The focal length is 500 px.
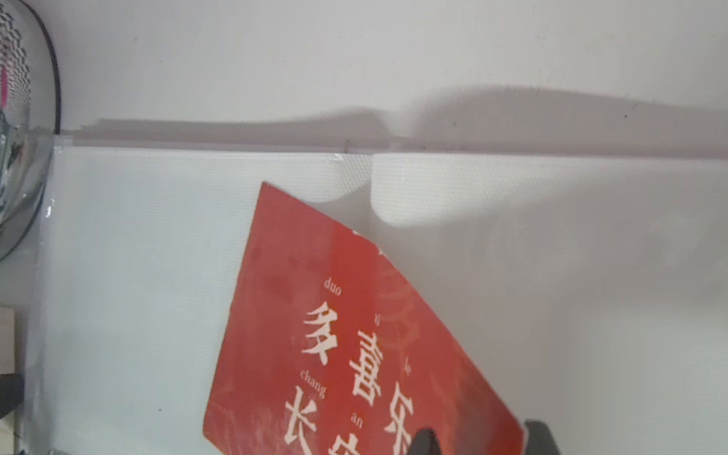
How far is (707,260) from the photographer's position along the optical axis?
0.442ft

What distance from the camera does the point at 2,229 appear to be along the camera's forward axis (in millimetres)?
304

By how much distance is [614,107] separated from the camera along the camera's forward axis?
150mm

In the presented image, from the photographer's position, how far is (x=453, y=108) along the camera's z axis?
17.7 centimetres

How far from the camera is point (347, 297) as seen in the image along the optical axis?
0.574 ft

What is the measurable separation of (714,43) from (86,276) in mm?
285

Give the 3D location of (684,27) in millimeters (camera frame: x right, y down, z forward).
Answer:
(101, -58, 141)

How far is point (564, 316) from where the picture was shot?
0.154m

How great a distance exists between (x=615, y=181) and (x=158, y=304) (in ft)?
0.650

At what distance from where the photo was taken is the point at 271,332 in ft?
0.655

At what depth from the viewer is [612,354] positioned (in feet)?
0.482

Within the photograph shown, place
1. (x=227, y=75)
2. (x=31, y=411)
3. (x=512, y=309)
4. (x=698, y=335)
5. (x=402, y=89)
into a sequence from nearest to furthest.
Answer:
(x=698, y=335)
(x=512, y=309)
(x=402, y=89)
(x=227, y=75)
(x=31, y=411)

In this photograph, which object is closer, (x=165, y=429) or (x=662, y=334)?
(x=662, y=334)

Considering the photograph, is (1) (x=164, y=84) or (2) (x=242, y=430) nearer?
(2) (x=242, y=430)

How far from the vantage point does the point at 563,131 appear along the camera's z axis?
157 mm

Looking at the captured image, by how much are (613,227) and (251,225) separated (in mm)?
139

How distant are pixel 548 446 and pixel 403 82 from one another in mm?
134

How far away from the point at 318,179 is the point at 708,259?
137 mm

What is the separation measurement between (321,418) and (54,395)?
0.558 feet

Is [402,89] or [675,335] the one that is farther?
[402,89]

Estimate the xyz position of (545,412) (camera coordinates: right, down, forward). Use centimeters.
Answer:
(5.6, 5.2, 15.6)

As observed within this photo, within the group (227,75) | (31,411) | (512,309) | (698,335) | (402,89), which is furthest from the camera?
(31,411)

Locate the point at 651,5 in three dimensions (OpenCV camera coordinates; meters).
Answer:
(0.094, -0.067, 0.146)
